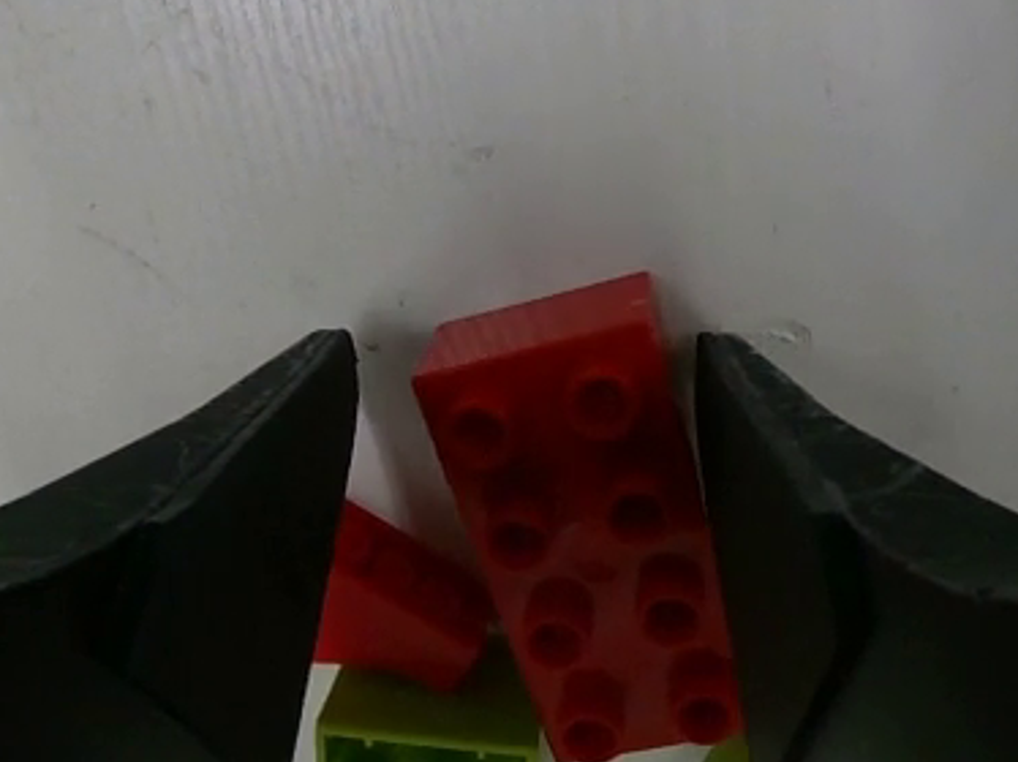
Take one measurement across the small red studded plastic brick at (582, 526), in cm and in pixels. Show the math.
Physical span ≈ 6.5 cm
Endpoints: (524, 302), (641, 750)
Span in the image = √((641 - 524)² + (750 - 302)²) = 463 px
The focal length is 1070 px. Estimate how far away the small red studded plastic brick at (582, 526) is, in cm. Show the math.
Distance from the camera = focal length × physical span / span in the image = 1070 × 6.5 / 463 = 15.0 cm
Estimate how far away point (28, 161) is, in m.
0.152
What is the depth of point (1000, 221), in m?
0.141
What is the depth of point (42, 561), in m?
0.072
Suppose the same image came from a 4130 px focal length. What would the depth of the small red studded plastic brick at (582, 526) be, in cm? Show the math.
Distance from the camera = focal length × physical span / span in the image = 4130 × 6.5 / 463 = 58.0 cm
